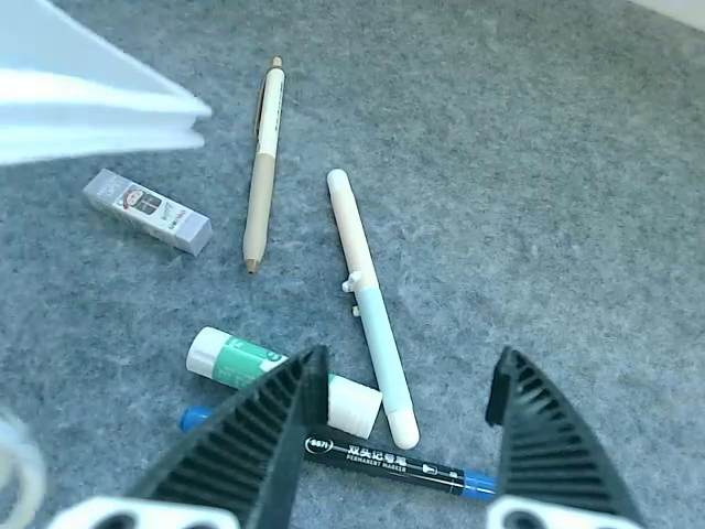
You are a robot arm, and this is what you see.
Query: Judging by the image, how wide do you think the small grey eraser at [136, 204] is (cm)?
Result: 1.9 centimeters.
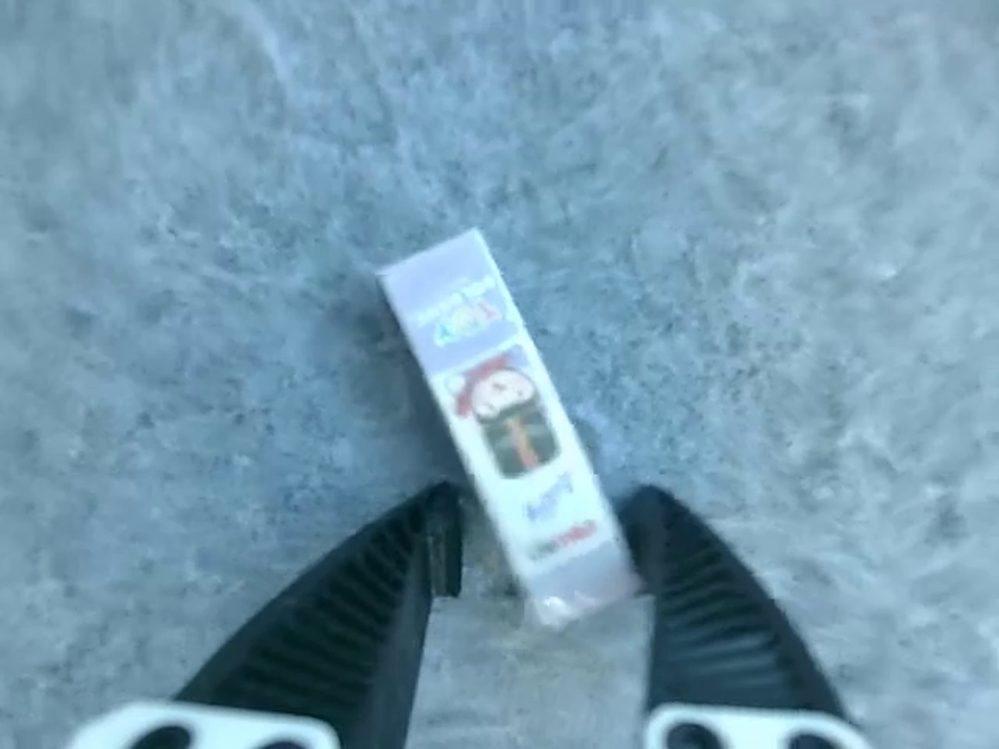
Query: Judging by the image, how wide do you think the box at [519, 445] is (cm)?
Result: 1.6 centimeters.
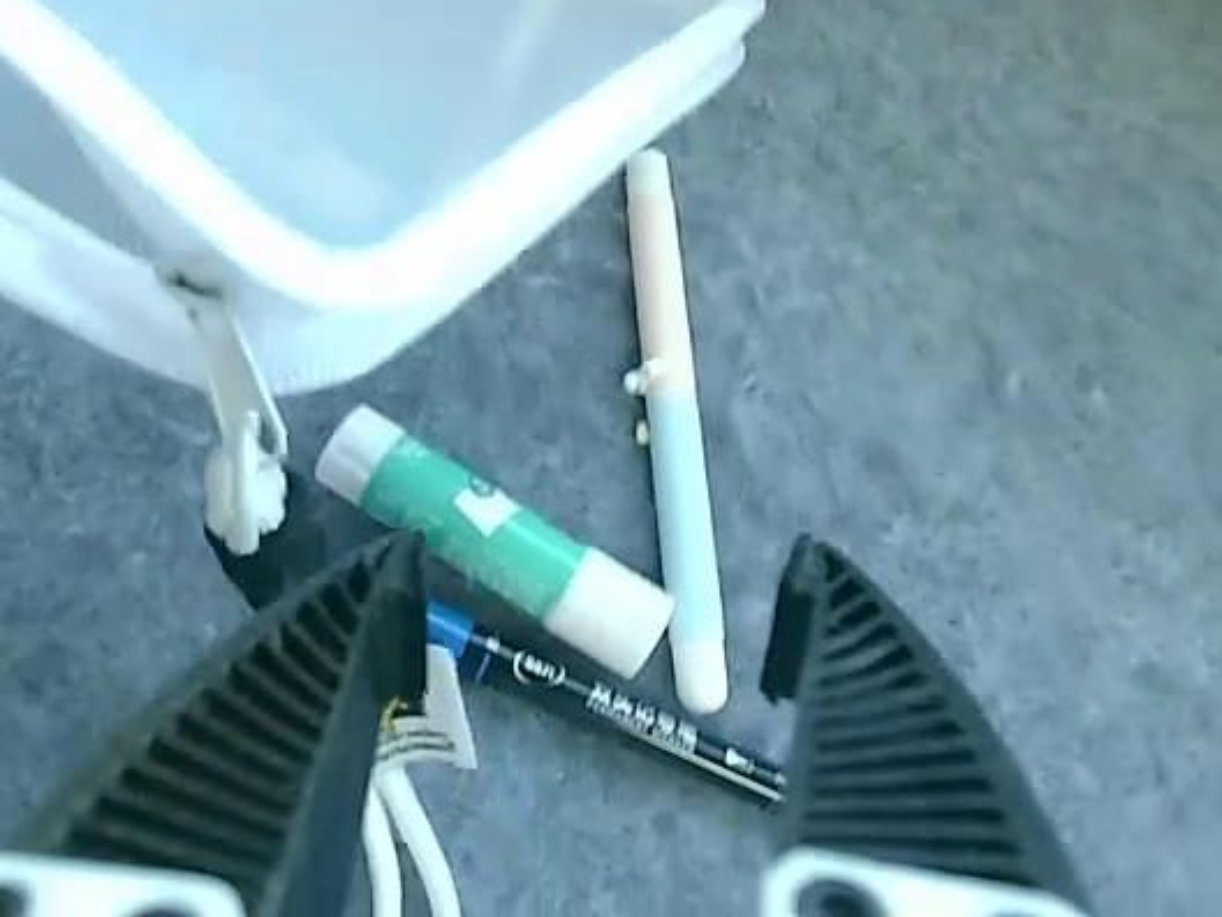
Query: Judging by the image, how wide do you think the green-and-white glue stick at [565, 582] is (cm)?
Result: 1.7 centimeters.
